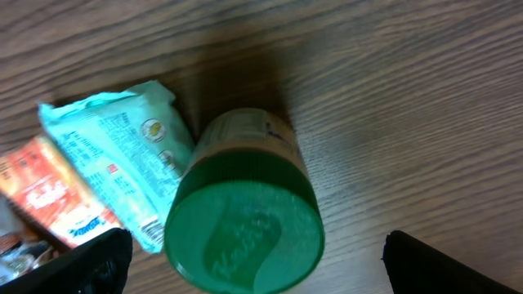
Question: If the photo is rotated 180 degrees, on which side of the teal packet @ (113, 153) does the green-lidded jar @ (243, 235) appear, left or right?
Answer: Left.

Question: With focus locked on the green-lidded jar @ (243, 235), does the orange packet @ (39, 194) sit behind the focus or in front of the focus?
Answer: Behind the focus.

Question: If the camera turned toward the orange packet @ (39, 194) and badly overshot, from which edge of the view would the orange packet @ (39, 194) leave, right or left?
Answer: Right.

Question: If an outpainting tool extended the scene outward past the teal packet @ (113, 153), away from the green-lidded jar @ (243, 235), which border would grow, left or right?
Answer: Left.

Question: Would the green-lidded jar @ (243, 235) need a longer hook than the orange packet @ (39, 194) to pull it in to the camera?
Answer: No.

